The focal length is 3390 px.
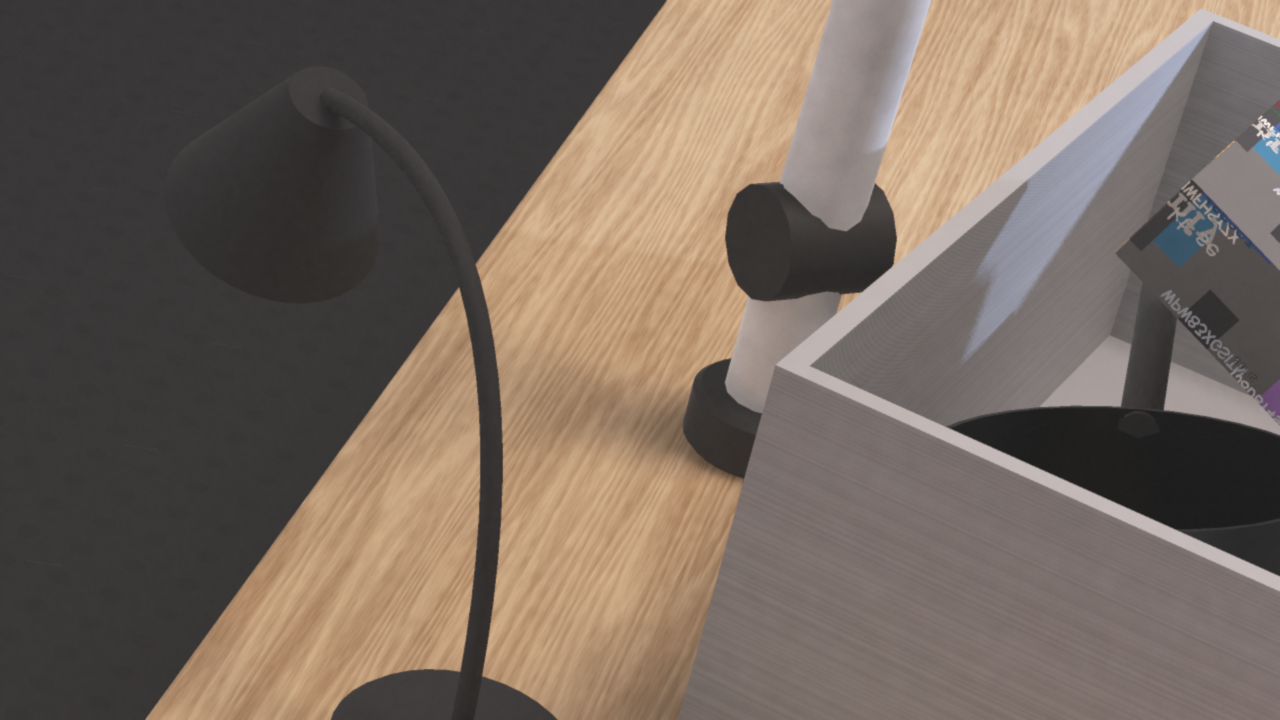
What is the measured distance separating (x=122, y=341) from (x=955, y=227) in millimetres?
1887

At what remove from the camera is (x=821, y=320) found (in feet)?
6.01

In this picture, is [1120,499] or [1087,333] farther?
[1087,333]

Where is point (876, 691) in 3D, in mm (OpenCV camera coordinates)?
(109, 152, 1555)

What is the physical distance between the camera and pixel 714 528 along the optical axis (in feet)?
5.94

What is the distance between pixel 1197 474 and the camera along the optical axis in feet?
5.60

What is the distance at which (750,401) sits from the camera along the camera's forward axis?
1855 millimetres

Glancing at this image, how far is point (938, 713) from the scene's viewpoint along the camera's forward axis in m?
1.54

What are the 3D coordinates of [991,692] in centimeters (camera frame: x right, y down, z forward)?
(15.8, 15.0, 152.7)

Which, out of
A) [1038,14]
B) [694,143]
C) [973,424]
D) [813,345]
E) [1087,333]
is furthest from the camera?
[1038,14]

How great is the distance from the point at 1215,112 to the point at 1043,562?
599 mm

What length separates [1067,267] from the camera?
6.283ft

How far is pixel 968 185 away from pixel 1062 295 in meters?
0.33

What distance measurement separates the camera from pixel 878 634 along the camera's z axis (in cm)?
154.3

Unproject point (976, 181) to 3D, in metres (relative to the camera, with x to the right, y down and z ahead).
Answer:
(0.224, -0.119, 2.260)

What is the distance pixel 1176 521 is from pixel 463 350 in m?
0.43

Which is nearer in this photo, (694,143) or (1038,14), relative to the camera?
(694,143)

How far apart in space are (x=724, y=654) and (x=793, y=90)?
0.81 m

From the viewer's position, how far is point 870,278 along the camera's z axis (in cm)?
182.6

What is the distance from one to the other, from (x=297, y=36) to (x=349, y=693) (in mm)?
2637

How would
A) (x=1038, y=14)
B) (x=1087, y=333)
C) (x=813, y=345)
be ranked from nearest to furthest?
(x=813, y=345)
(x=1087, y=333)
(x=1038, y=14)

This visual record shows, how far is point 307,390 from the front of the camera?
3434 mm
